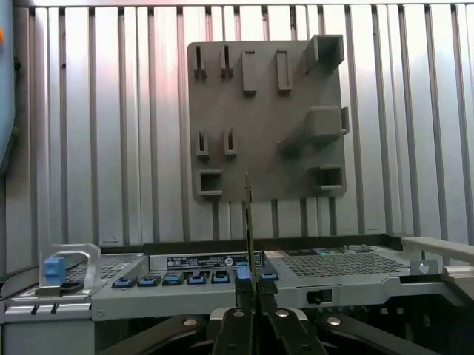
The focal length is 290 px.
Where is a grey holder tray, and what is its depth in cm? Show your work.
Pixel: (267, 116)
Endpoints: (189, 124), (348, 114)
Apparent size = √((348 − 189)² + (124 − 114)²) = 159 px
Actual size ≈ 20.2 cm
Distance from the camera = focal length × actual size / apparent size = 290 × 20.2 / 159 = 36.8 cm
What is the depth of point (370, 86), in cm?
41.1
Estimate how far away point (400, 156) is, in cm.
40.7
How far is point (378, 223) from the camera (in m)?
0.401
